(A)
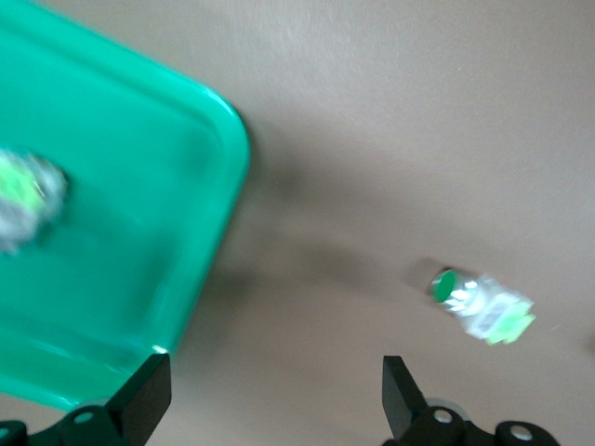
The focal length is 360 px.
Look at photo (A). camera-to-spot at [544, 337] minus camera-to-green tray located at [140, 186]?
About 48 mm.
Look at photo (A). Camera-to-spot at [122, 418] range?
About 112 mm.
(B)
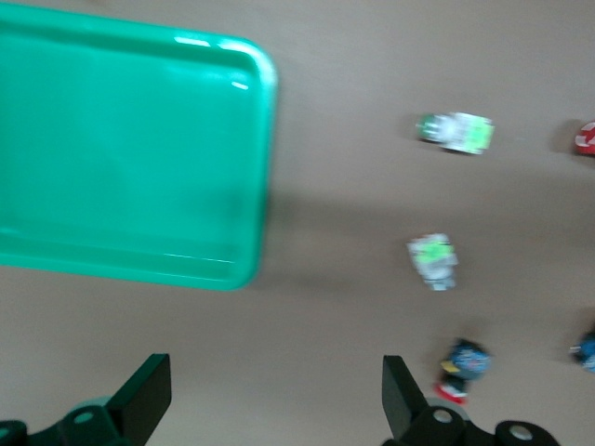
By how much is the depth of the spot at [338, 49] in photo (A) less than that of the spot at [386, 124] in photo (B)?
171 mm.
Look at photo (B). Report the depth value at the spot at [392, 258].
About 439 mm.
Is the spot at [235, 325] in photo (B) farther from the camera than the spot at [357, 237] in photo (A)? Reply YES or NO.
YES.
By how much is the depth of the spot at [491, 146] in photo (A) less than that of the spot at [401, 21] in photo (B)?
120 mm.
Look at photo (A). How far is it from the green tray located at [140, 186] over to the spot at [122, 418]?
About 174 mm.
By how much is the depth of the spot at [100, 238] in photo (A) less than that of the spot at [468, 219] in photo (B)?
157 mm.
